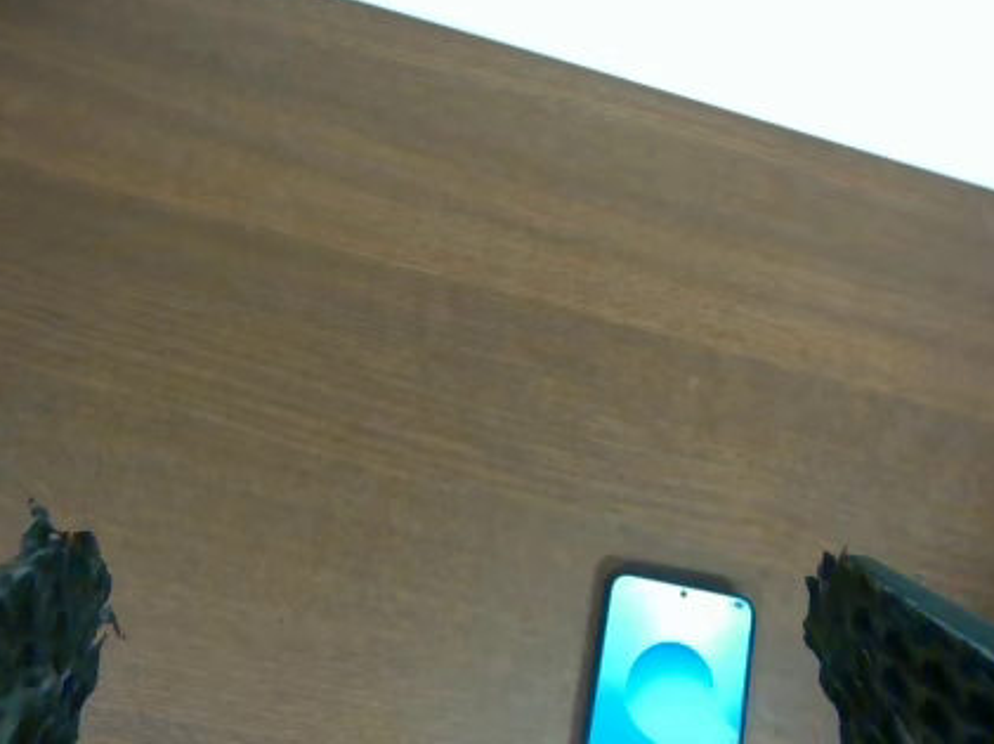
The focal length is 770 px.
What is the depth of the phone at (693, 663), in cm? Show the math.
Real size ≈ 7.7 cm
Opposite edges: (593, 652), (748, 669)
Apparent size = √((748 − 593)² + (669 − 652)²) = 156 px
Distance = focal length × real size ÷ apparent size = 770 × 7.7 ÷ 156 = 38.0 cm
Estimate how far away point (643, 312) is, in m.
0.42
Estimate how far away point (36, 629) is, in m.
0.08
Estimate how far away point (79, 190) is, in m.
0.39
